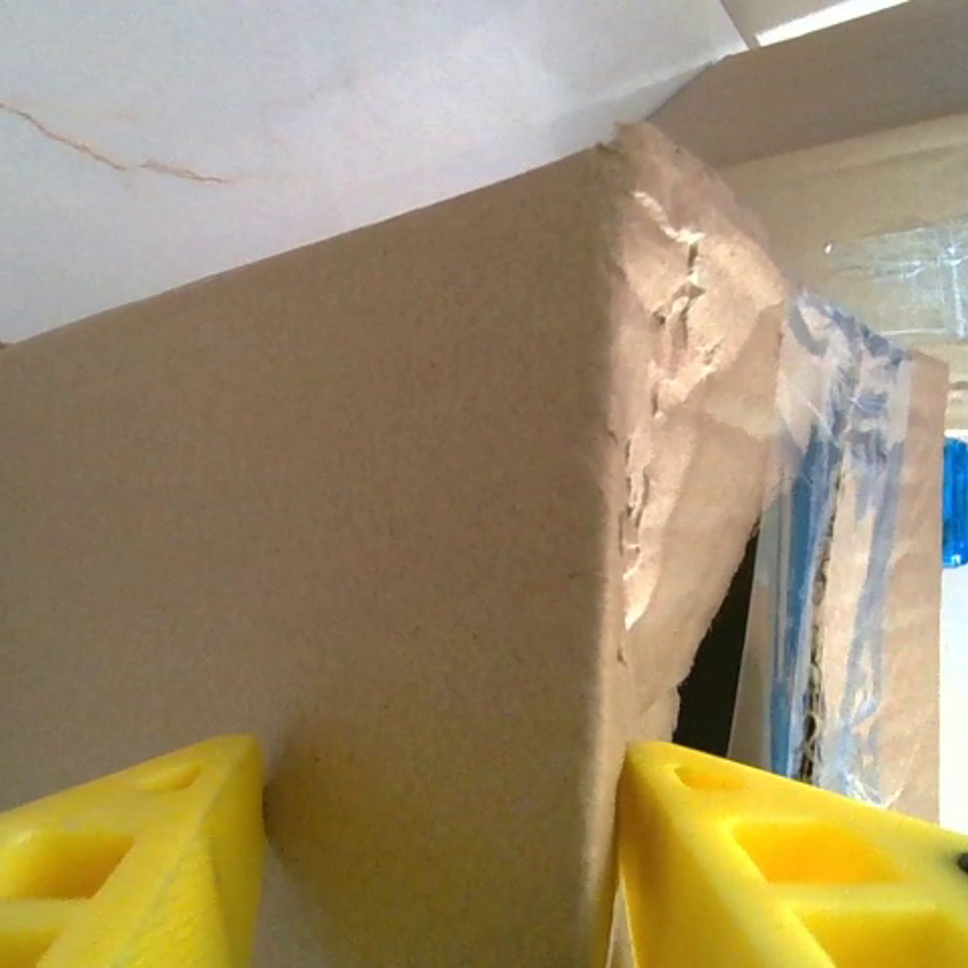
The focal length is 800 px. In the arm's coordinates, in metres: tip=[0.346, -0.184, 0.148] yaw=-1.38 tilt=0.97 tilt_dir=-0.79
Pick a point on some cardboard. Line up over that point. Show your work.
Cardboard: at (390, 499)
Spot straight below the gripper: (437, 778)
Error right in the picture ≈ -0.003 m
Error up in the picture ≈ 0.033 m
Picture right, in the arm's axes = (cos(yaw), sin(yaw)) = (cos(-1.38), sin(-1.38)) = (0.190, -0.982)
Picture up, in the arm's axes = (-sin(yaw), cos(yaw)) = (0.982, 0.190)
Move = error right * picture right + error up * picture up = -0.003 * (0.190, -0.982) + 0.033 * (0.982, 0.190) = (0.032, 0.009) m
Goal = tip + move = (0.346, -0.184) + (0.032, 0.009) = (0.378, -0.175) m
Distance to move = sqrt(0.032^2 + 0.009^2) = 0.033 m
Lined up before the move (within 0.02 m)? 0.033 >= 0.02, so no
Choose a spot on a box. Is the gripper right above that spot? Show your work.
Box: at (892, 140)
Spot straight below the gripper: (437, 778)
Error right in the picture ≈ 0.238 m
Error up in the picture ≈ 0.156 m
Picture right, in the arm's axes = (cos(yaw), sin(yaw)) = (cos(-1.38), sin(-1.38)) = (0.190, -0.982)
Picture up, in the arm's axes = (-sin(yaw), cos(yaw)) = (0.982, 0.190)
Move = error right * picture right + error up * picture up = 0.238 * (0.190, -0.982) + 0.156 * (0.982, 0.190) = (0.198, -0.204) m
Goal = tip + move = (0.346, -0.184) + (0.198, -0.204) = (0.544, -0.388) m
Distance to move = sqrt(0.198^2 + (-0.204)^2) = 0.284 m
Lined up (within 0.02 m)? 0.284 >= 0.02, so no
